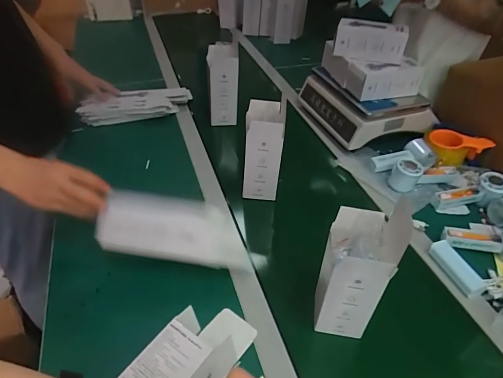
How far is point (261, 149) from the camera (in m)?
0.694
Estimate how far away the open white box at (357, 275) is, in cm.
49.1
